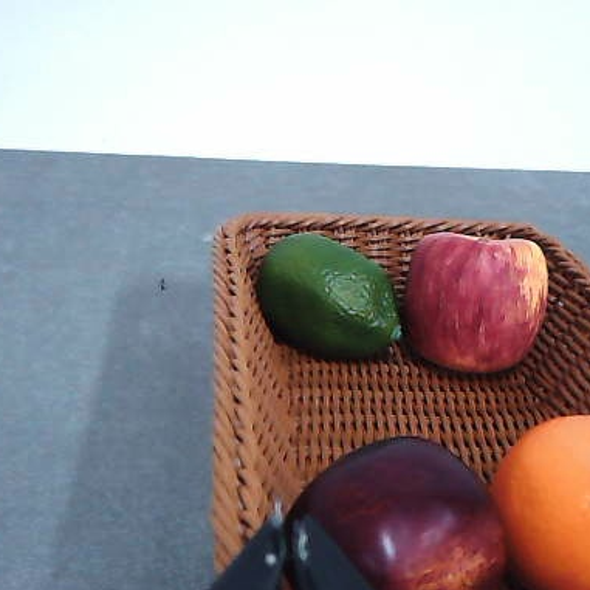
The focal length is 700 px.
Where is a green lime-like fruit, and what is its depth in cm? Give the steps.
Position in the image: (325, 298)
Opposite edges: (262, 266), (399, 335)
Size in the image = √((399 - 262)² + (335 - 266)²) = 153 px
Actual size ≈ 8.0 cm
Depth = focal length · actual size / size in the image = 700 · 8.0 / 153 = 36.6 cm
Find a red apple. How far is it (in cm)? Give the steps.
Position in the image: (477, 290)
Opposite edges: (406, 297), (544, 309)
Size in the image = √((544 - 406)² + (309 - 297)²) = 139 px
Actual size ≈ 6.6 cm
Depth = focal length · actual size / size in the image = 700 · 6.6 / 139 = 33.2 cm
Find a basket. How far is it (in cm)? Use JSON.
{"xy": [291, 411], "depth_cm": 33.4}
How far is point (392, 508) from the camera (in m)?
0.202
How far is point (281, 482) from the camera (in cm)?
26.4
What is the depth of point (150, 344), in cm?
40.1
